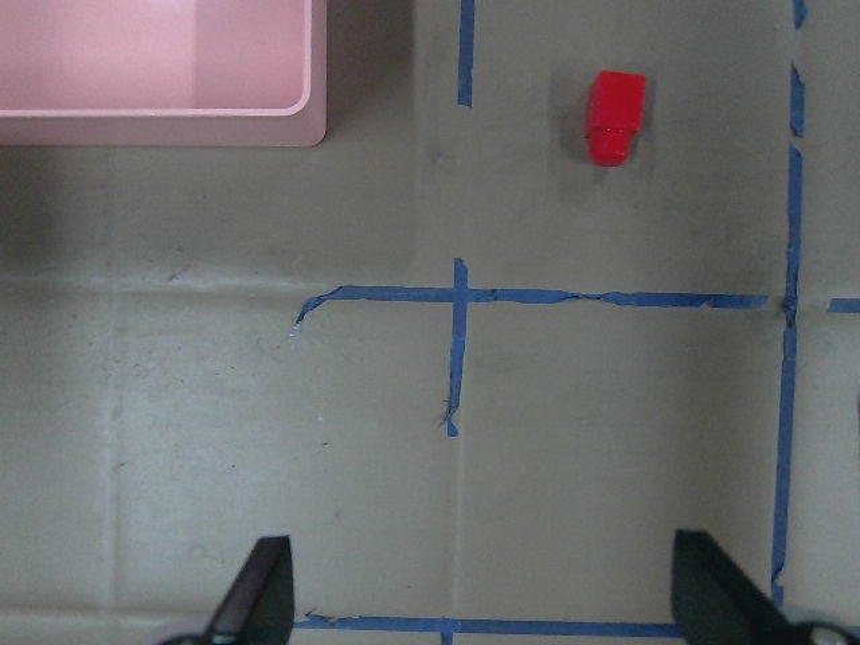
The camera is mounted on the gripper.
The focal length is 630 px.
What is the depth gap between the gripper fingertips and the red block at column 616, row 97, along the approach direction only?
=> approx. 27.5 centimeters
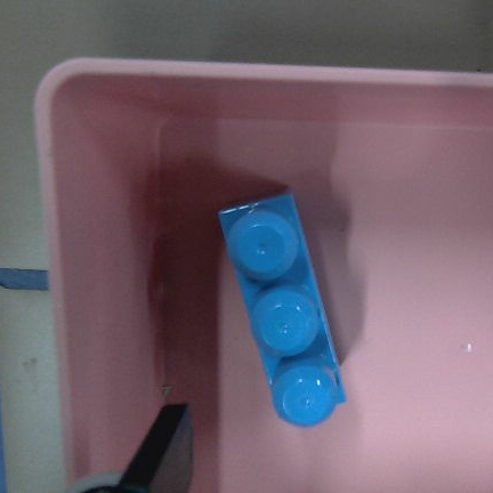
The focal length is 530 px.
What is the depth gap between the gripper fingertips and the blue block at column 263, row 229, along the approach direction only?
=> approx. 4.0 centimeters
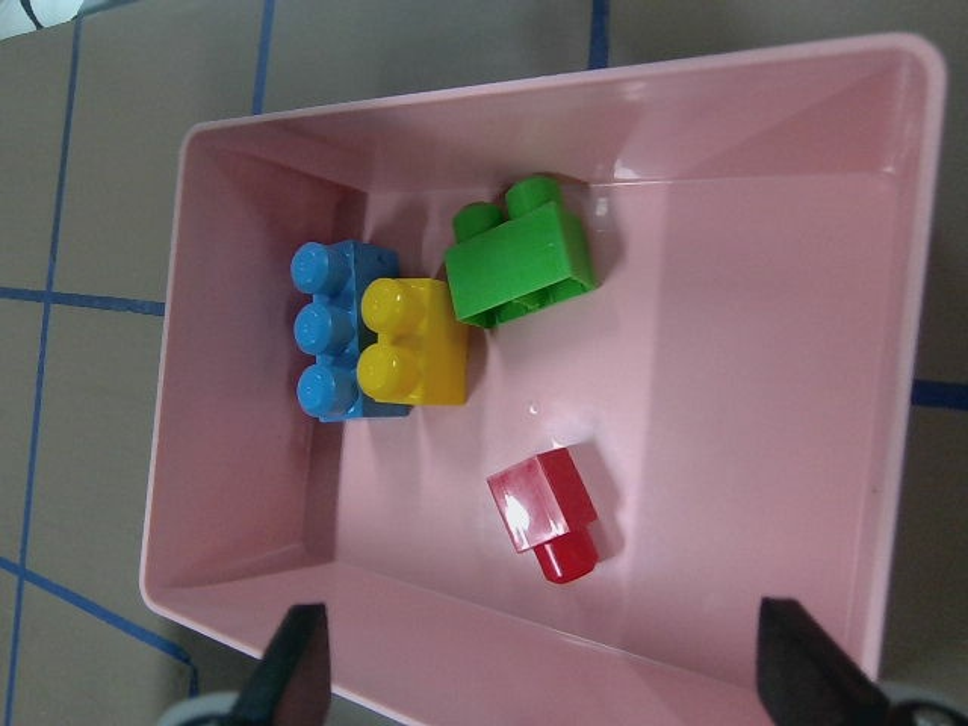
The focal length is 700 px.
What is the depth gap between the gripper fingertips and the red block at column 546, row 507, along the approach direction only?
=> approx. 15.6 centimeters
